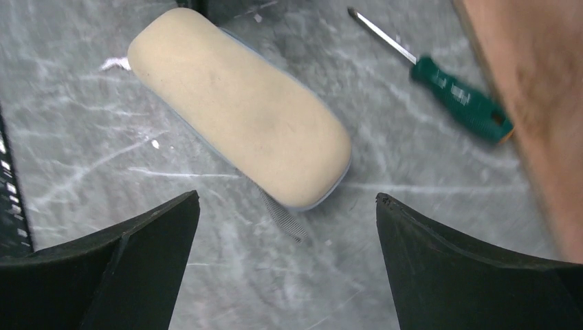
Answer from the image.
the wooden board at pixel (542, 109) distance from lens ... 23 cm
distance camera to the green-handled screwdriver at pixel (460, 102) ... 22 cm
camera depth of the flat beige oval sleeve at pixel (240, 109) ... 20 cm
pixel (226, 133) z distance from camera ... 20 cm
